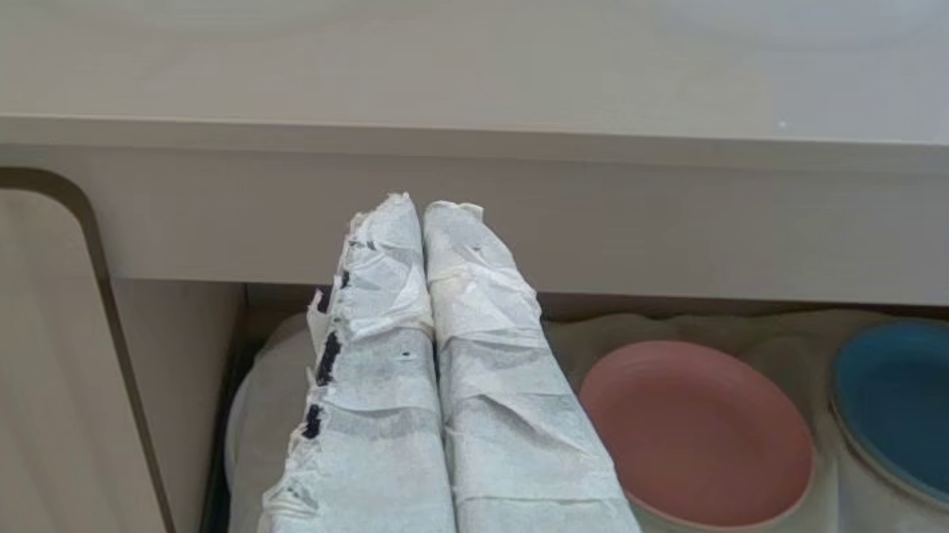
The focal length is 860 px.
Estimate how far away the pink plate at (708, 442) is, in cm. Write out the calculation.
Physical span ≈ 18.7 cm
Edges: (658, 340), (750, 526)
Span in pixels = √((750 − 658)² + (526 − 340)²) = 208 px
Depth = focal length × physical span ÷ span in pixels = 860 × 18.7 ÷ 208 = 77.3 cm
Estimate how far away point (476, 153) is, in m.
0.363
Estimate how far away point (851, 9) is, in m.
0.434
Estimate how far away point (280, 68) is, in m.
0.386
